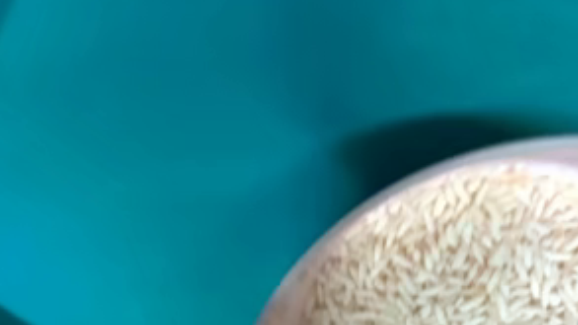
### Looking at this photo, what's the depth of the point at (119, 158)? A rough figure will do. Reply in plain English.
In this image, the depth of the point at (119, 158) is roughly 0.16 metres.

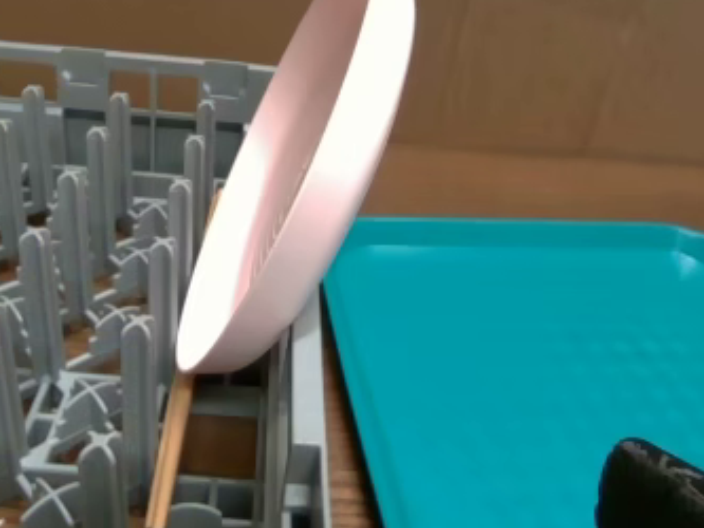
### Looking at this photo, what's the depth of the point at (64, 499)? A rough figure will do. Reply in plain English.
In this image, the depth of the point at (64, 499) is roughly 0.23 metres.

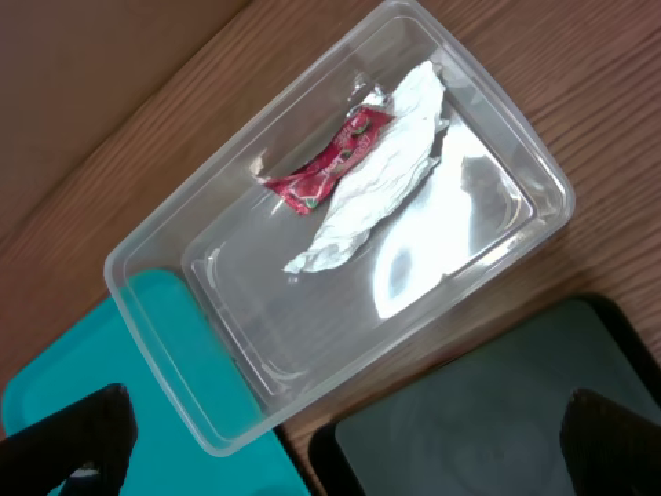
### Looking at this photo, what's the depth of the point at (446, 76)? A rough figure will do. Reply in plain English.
In this image, the depth of the point at (446, 76) is roughly 0.34 metres.

